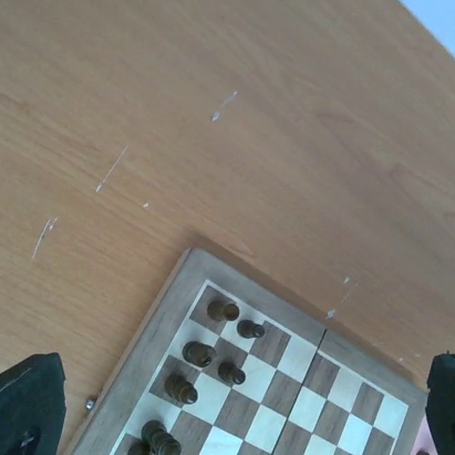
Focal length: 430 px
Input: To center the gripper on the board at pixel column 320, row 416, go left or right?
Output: right
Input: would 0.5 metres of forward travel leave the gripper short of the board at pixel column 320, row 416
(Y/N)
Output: N
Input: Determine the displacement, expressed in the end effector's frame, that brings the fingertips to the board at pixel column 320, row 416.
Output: right 0.065 metres, then down 0.239 metres, then forward 0.200 metres
